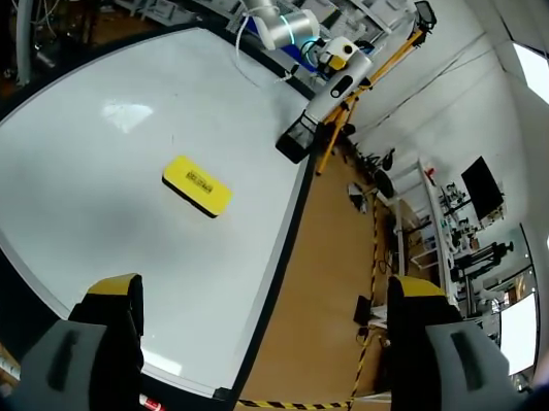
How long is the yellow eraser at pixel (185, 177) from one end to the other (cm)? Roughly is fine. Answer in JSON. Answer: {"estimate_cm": 11}
